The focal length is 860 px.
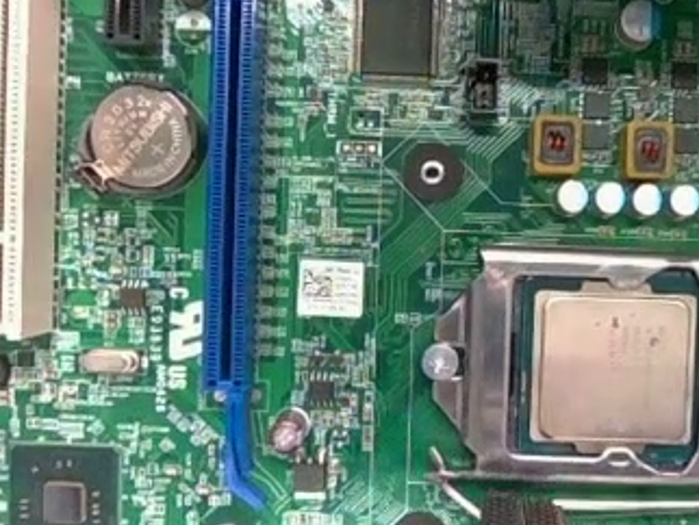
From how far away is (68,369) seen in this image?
0.183 m

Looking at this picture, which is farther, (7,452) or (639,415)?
(7,452)

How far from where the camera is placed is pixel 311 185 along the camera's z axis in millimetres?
176

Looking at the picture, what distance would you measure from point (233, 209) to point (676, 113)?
0.295ft

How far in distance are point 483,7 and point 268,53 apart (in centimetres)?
4.4

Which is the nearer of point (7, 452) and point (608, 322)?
point (608, 322)

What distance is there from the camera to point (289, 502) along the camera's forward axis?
17.9 centimetres

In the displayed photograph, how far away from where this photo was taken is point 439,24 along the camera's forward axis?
0.172 meters

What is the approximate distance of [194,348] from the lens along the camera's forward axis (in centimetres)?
17.9

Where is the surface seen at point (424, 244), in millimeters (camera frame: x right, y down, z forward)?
(15, -4, 174)

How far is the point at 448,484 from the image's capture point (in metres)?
0.174

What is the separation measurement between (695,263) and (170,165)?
0.105 meters

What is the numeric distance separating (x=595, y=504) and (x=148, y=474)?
0.091 metres

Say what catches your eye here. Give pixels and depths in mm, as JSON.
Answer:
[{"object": "round coin battery", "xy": [146, 131], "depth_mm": 173}, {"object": "cpu", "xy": [613, 363], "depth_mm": 165}]

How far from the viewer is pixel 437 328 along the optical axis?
17.4cm

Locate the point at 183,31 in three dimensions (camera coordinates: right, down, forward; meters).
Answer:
(-0.032, -0.046, 0.177)

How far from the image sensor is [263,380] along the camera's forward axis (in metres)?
0.179
